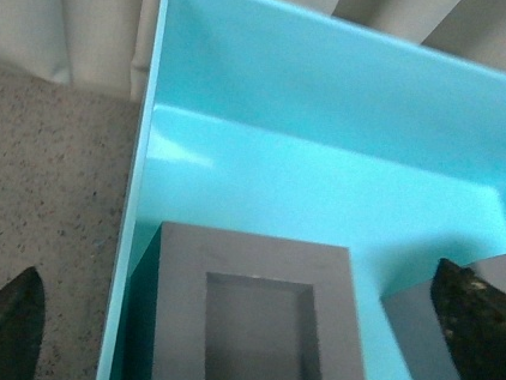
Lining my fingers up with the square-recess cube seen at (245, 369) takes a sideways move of 1.3 cm right.
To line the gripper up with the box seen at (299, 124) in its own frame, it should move 6.9 cm right and 6.0 cm down.
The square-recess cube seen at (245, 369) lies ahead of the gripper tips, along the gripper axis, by 5.2 cm.
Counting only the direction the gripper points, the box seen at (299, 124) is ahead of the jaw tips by 24.1 cm.
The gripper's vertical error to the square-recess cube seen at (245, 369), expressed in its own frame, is 9.0 cm down.
